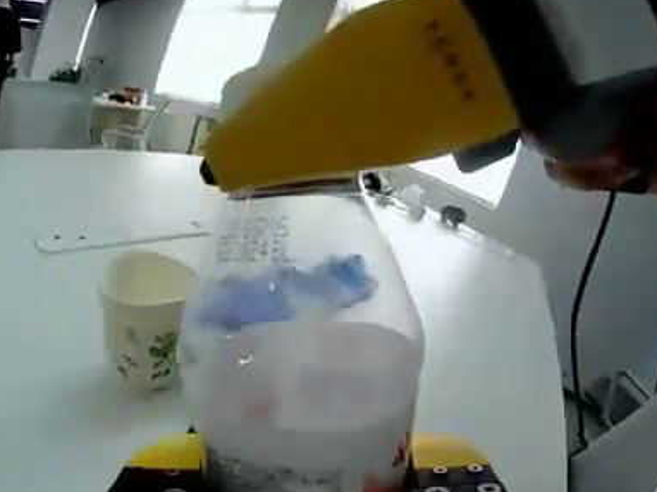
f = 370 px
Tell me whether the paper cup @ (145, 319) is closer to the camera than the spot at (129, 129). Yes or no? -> yes
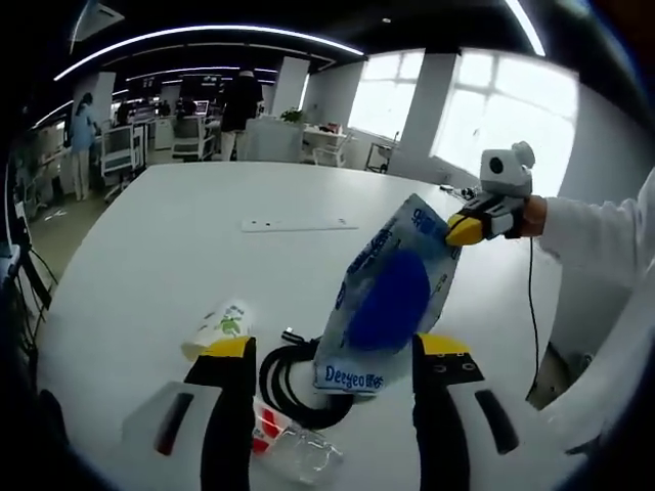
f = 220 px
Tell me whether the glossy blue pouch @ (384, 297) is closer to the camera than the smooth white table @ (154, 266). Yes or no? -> yes
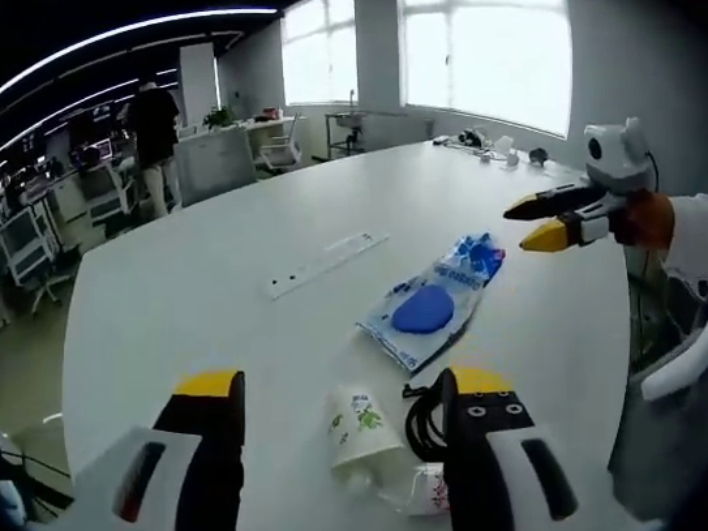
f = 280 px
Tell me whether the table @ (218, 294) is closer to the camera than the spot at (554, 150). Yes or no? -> yes
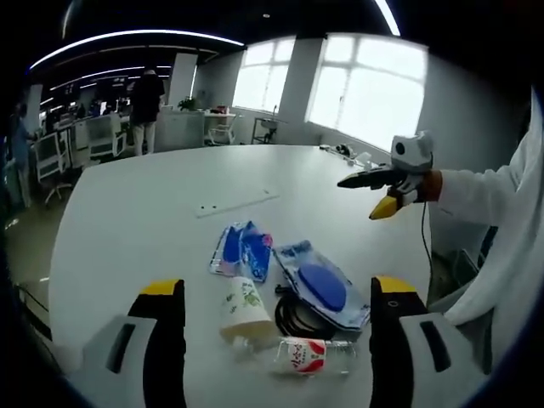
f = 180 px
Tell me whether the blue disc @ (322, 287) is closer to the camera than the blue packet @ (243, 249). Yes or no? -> yes
